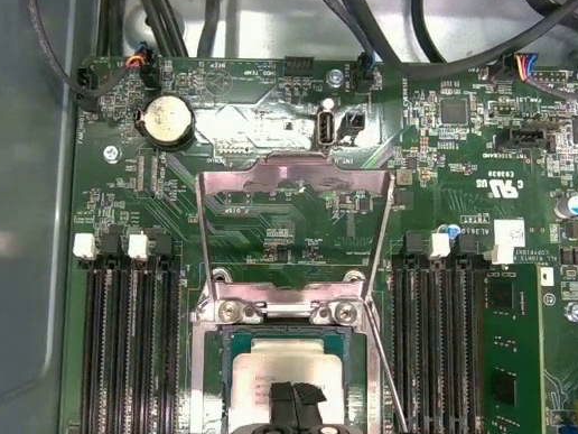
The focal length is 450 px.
Depth reading at the cpu located at x=285, y=365 in inches? Leave out the unit.

6.7

I'd like the distance from the camera to the spot at pixel x=56, y=104. Give it in inches. Leave out the unit.

6.8

Quick one: depth of the spot at pixel x=53, y=431 in inches? Leave out the unit.

6.6

Which is nearer to us in this shot, the spot at pixel x=5, y=431 or the spot at pixel x=483, y=257?

spot at pixel x=5, y=431

Which of these is closer to the viewer: the spot at pixel x=518, y=186 or the spot at pixel x=538, y=387?

spot at pixel x=538, y=387

how far away is the spot at pixel x=336, y=356 from the camera in this shot
Give it in inches. Leave out the unit.

6.8

